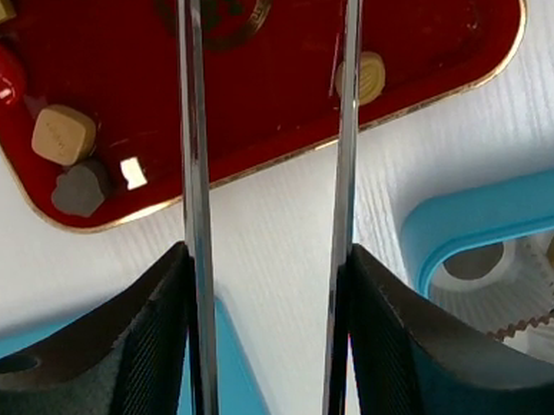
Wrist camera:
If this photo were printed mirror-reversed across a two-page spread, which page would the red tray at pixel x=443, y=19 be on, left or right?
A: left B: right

A

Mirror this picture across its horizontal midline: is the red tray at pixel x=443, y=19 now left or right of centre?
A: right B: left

A

